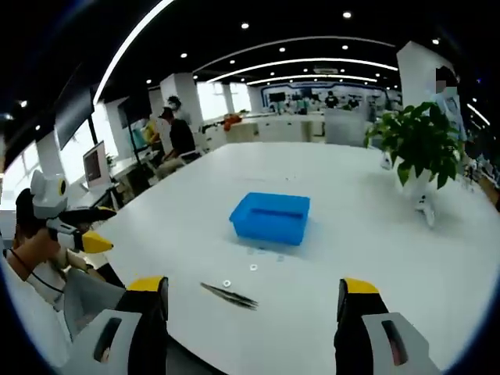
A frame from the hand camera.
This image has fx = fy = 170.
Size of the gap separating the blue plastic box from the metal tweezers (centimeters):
13.3 cm
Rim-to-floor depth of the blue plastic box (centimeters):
4.9 cm
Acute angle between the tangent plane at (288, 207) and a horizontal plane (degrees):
79°
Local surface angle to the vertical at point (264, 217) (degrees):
87°
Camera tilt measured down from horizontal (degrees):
27°
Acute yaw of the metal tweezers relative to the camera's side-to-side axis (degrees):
23°
